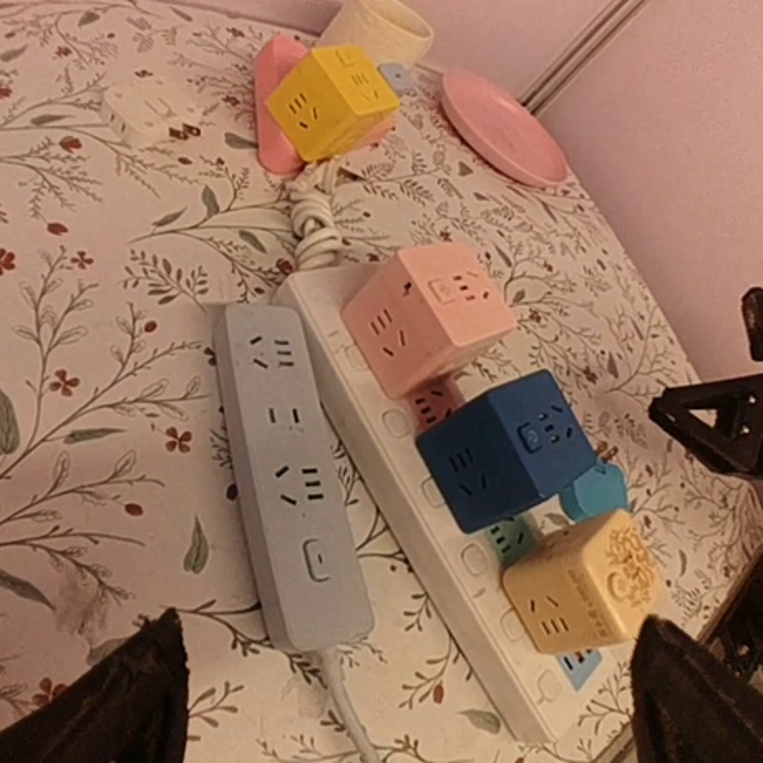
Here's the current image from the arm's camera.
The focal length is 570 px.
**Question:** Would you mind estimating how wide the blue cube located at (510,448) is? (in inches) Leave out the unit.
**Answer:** 2.2

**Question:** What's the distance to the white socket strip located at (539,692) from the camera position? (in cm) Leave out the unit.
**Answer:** 26.0

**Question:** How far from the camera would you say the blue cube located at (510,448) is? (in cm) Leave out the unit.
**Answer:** 25.6

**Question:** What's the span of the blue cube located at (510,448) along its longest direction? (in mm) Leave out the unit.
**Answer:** 81

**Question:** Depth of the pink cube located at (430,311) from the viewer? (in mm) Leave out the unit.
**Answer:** 269

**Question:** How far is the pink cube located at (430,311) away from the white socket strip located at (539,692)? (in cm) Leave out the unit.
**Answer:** 20.7

